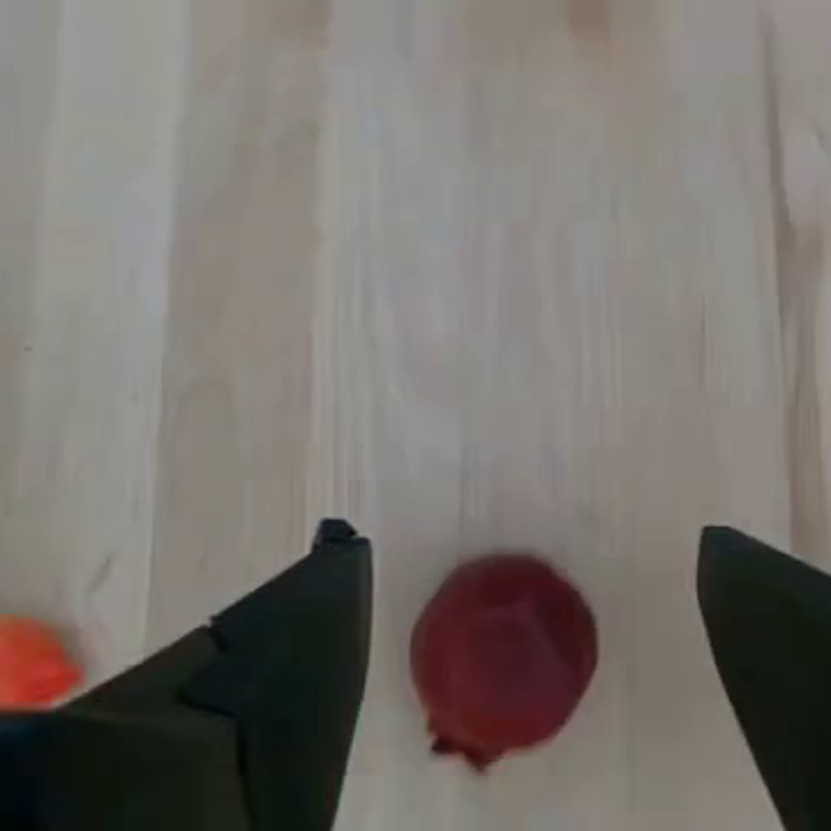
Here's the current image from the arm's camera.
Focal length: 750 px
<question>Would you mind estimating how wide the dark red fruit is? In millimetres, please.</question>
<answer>43 millimeters</answer>
